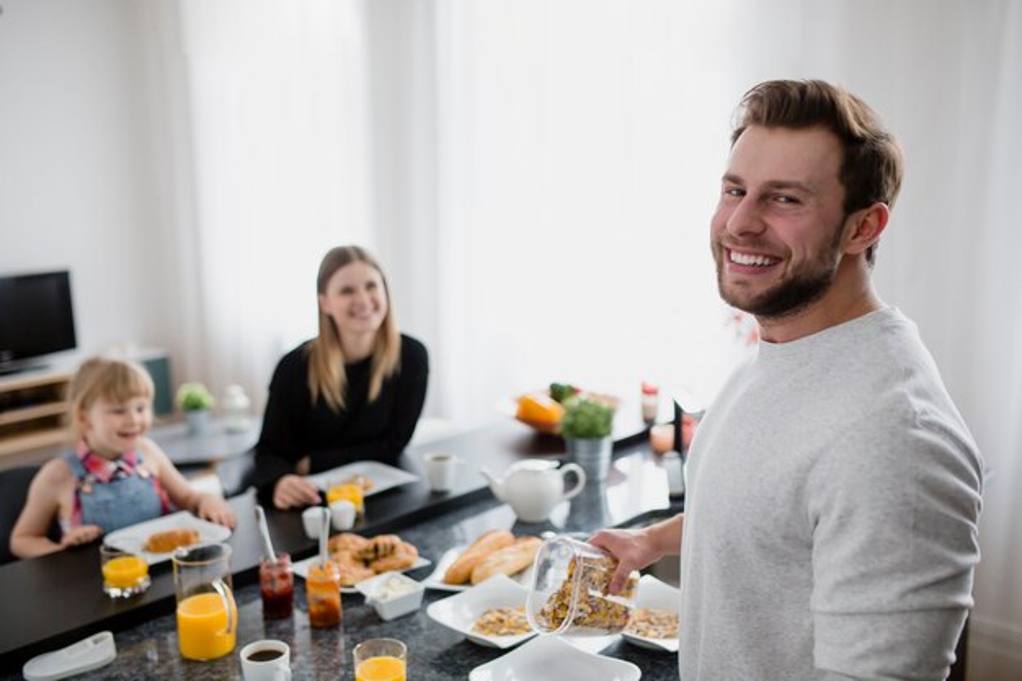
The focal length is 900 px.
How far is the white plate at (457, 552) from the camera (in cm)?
177.6
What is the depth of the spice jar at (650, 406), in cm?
288.7
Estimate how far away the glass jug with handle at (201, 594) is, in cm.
152.5
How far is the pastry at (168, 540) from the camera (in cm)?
188.0
